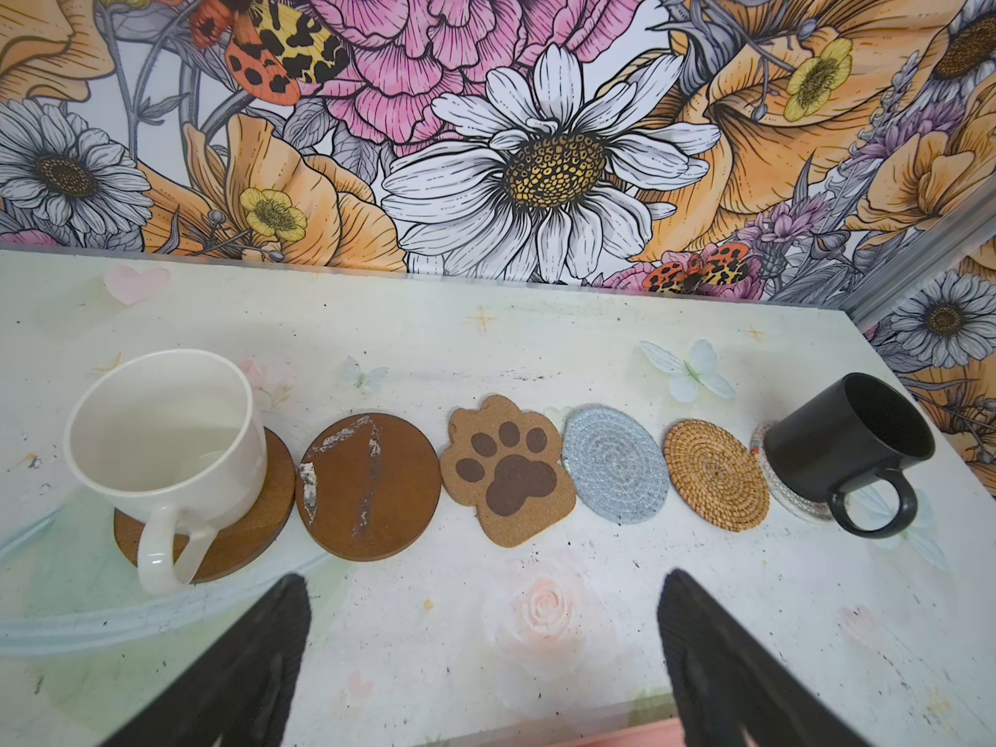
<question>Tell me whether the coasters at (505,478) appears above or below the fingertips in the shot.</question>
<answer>above</answer>
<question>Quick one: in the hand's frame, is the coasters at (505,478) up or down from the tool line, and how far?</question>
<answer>down by 0.157 metres</answer>
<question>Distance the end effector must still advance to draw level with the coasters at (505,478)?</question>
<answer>about 0.216 metres</answer>
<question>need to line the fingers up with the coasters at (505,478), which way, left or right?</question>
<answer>right</answer>
